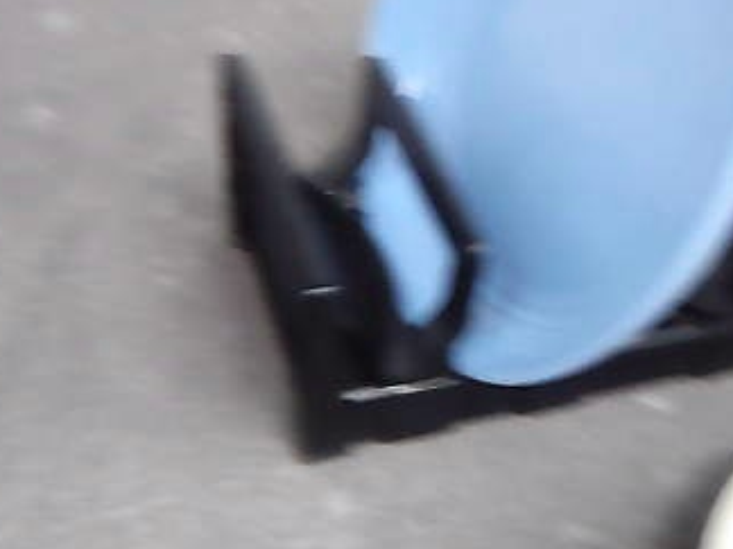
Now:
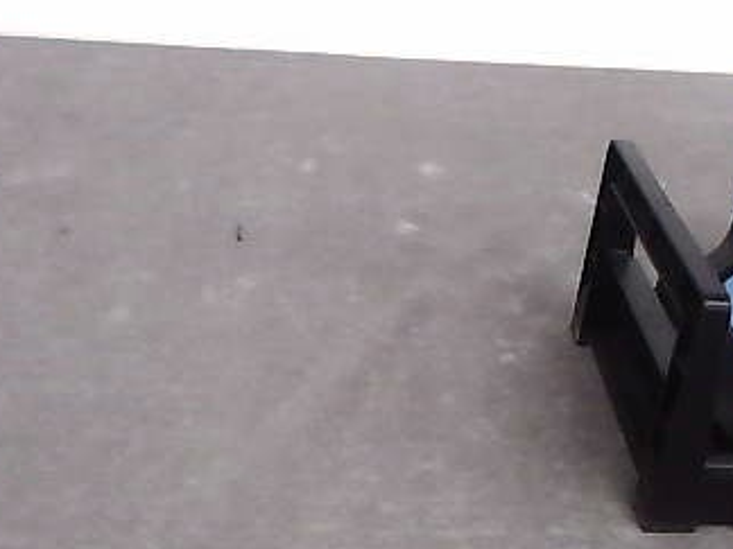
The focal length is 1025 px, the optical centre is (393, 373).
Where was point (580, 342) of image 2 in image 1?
[237, 248]
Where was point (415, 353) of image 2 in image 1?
[69, 294]
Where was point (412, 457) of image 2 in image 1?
[79, 429]
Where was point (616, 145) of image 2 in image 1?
[229, 62]
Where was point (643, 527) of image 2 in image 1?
[302, 460]
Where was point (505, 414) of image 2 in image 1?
[168, 354]
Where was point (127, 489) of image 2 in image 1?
out of view
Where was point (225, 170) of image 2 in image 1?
out of view
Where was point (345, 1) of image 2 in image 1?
out of view
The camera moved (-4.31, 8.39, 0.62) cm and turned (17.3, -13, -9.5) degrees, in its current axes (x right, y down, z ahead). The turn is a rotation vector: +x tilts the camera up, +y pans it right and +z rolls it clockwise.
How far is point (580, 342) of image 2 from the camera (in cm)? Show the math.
Match in image 1: (237, 248)
Lens distortion: small
With the camera's turn undone = (237, 248) rotated by (-17.3, 13, 9.5) degrees = (468, 555)
Shift in y = 555 - 342 = 213 px
Pixels from centre = 555 - 373 = 182 px
Depth = (focal length * move down - pixels from centre * move ahead) / shift = (1025 * 8.39 - 182 * 0.62) / 213 = (8599.75 - 112.84) / 213 = 8486.91 / 213 = 39.8 cm
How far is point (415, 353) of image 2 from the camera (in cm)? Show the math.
Match in image 1: (69, 294)
Lens distortion: small
With the camera's turn undone = (69, 294) rotated by (-17.3, 13, 9.5) degrees = (300, 572)
Shift in y = 572 - 353 = 219 px
Pixels from centre = 572 - 373 = 199 px
Depth = (focal length * move down - pixels from centre * move ahead) / shift = (1025 * 8.39 - 199 * 0.62) / 219 = (8599.75 - 123.38) / 219 = 8476.37 / 219 = 38.7 cm
